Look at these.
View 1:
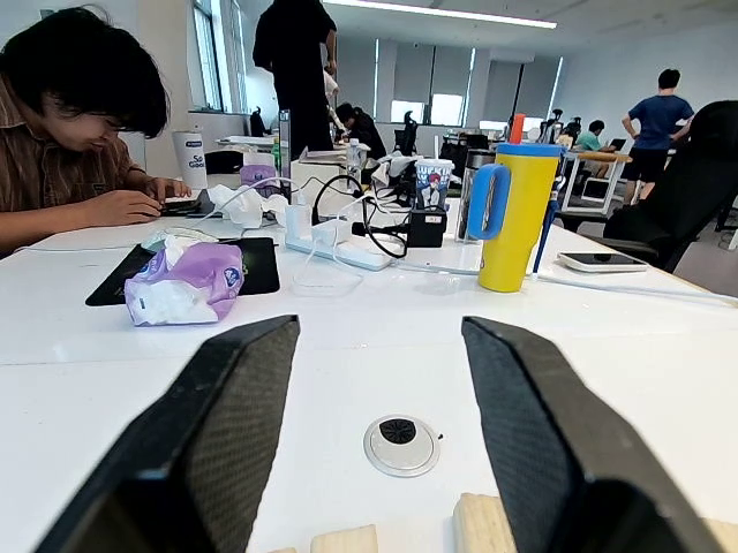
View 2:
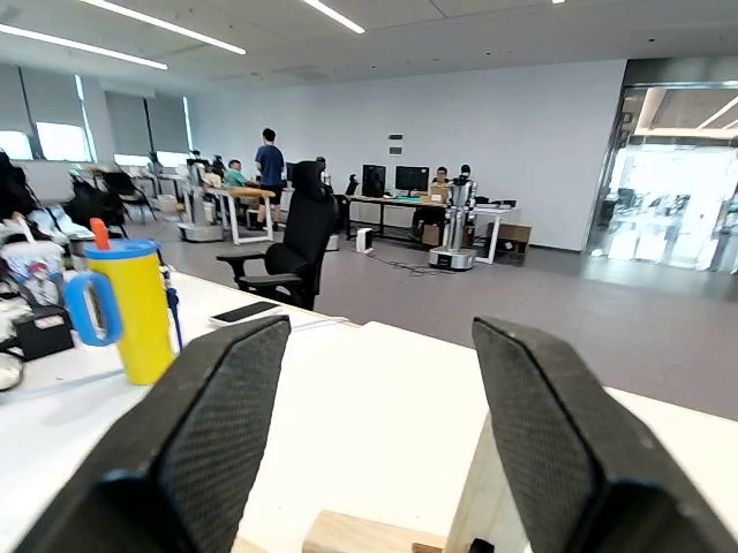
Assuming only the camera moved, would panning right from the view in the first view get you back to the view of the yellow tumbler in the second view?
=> Yes.
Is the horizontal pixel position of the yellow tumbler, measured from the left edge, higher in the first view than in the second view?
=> Yes.
